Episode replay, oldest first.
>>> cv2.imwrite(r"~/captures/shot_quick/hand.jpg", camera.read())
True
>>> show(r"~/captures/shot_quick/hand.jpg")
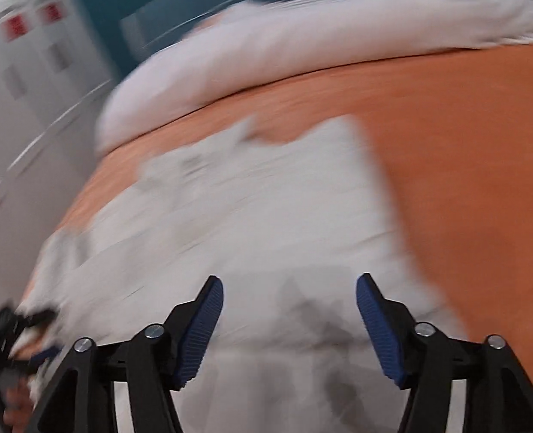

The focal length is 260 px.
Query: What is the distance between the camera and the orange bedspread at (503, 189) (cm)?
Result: 17.6 centimeters
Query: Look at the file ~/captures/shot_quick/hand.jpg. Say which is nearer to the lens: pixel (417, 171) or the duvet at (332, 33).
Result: pixel (417, 171)
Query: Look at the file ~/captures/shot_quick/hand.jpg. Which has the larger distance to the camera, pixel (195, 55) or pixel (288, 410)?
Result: pixel (195, 55)
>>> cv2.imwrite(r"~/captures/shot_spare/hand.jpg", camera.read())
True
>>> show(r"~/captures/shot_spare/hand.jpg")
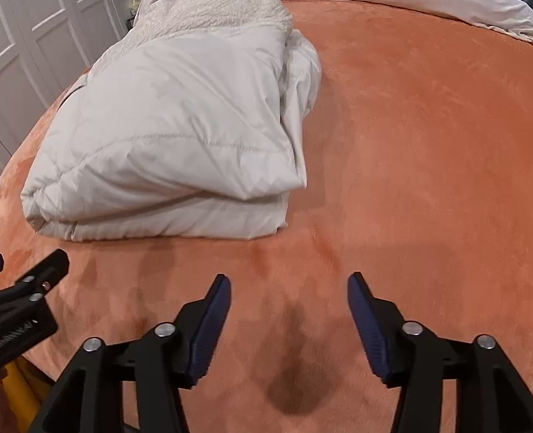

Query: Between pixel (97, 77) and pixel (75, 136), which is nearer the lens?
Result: pixel (75, 136)
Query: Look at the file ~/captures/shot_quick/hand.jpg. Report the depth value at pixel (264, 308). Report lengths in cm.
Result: 18.5 centimeters
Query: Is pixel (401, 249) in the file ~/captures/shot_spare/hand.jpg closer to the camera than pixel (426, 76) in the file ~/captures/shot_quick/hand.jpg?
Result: yes
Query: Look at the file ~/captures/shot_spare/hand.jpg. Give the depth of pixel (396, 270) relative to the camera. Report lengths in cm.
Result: 15.9 centimeters
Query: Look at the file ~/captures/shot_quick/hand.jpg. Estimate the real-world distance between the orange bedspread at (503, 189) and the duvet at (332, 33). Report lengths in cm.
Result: 50.5 centimeters
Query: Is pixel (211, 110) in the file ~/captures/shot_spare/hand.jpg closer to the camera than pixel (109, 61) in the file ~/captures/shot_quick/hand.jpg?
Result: yes
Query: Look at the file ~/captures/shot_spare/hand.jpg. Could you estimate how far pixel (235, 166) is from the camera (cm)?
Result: 14.8 centimeters
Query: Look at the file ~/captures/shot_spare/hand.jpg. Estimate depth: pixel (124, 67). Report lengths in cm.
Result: 17.0 centimeters
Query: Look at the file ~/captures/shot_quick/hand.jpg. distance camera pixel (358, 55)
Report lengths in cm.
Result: 49.6 centimeters
